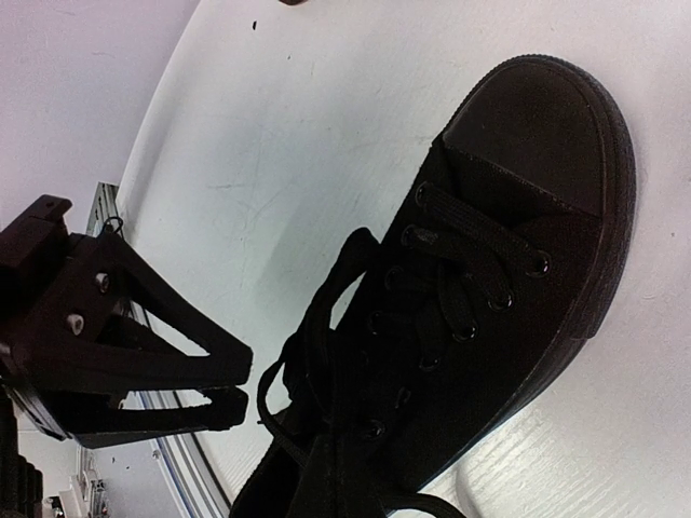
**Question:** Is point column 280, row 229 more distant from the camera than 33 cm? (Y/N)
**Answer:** N

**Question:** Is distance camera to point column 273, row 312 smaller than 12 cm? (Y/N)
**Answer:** N

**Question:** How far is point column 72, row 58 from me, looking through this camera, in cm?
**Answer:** about 40.9 cm

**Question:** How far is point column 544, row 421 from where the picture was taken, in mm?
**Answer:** about 129 mm

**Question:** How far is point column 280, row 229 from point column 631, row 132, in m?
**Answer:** about 0.213 m

